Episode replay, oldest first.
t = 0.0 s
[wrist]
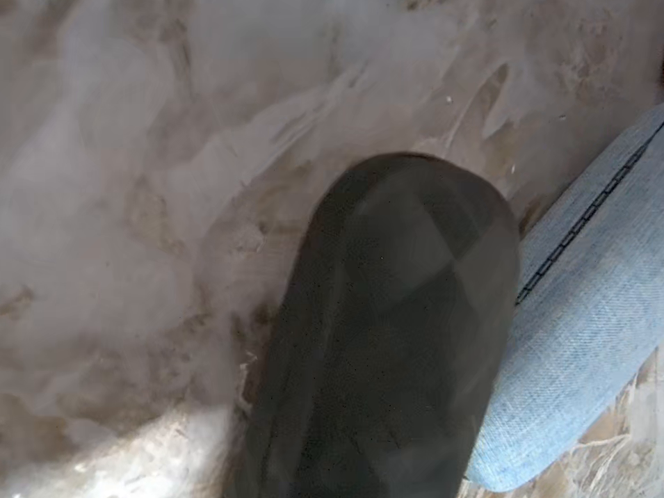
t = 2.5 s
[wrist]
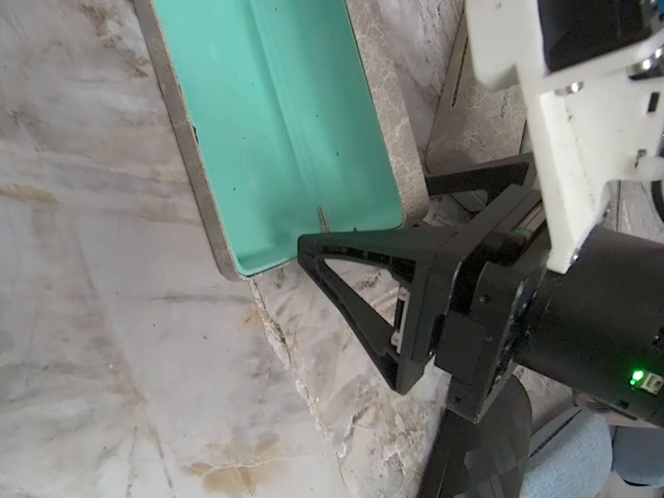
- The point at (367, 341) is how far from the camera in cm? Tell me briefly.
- Around 20.9 centimetres.
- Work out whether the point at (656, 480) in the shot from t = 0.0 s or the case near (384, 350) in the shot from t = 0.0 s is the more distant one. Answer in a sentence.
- My answer is the point at (656, 480) in the shot from t = 0.0 s.
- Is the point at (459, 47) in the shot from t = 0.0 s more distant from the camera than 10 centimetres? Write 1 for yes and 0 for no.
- 1
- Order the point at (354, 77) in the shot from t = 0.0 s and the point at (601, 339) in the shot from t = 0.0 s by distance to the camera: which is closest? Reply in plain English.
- The point at (354, 77) in the shot from t = 0.0 s, it seems.
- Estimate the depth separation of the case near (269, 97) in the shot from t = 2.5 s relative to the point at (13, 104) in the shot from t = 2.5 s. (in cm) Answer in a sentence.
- Depth difference is 9.1 centimetres.
